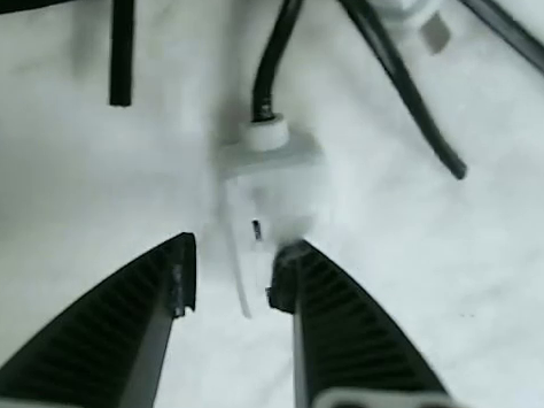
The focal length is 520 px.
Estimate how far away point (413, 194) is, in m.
0.157
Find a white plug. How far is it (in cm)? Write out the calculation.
Location: (273, 171)
Endpoints: (223, 222), (322, 206)
Span in pixels = sqrt((322 - 223)^2 + (222 - 206)^2) = 100 px
True span ≈ 2.7 cm
Distance = focal length * true span / span in pixels = 520 * 2.7 / 100 = 14.0 cm
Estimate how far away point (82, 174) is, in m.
0.157
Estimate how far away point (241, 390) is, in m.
0.190
